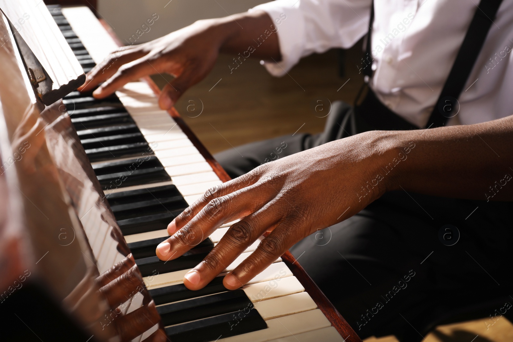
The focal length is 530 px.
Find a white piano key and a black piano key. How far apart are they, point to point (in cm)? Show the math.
White piano key: pixel (259, 278), depth ≈ 52.1 cm
Black piano key: pixel (205, 307), depth ≈ 48.4 cm
Gap in the image plane ≈ 5.4 cm
Depth gap = 52.1 - 48.4 = 3.7 cm
Total distance = √(gap in the image plane² + depth gap²) = √(5.4² + 3.7²) = 6.5 cm
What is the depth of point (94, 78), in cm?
77.6
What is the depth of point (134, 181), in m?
0.616
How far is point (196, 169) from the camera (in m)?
0.659
